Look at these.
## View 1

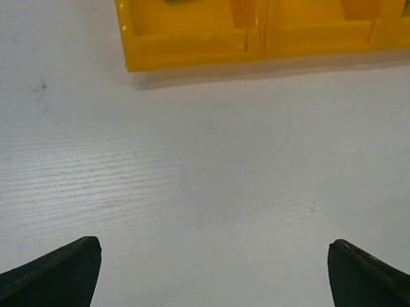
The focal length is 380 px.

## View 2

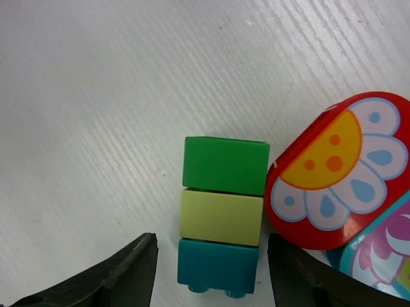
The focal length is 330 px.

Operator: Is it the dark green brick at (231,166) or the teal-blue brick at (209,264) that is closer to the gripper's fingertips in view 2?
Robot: The teal-blue brick
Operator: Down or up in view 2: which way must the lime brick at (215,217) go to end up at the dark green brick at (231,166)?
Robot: Up
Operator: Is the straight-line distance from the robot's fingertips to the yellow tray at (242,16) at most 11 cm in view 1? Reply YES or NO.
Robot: NO
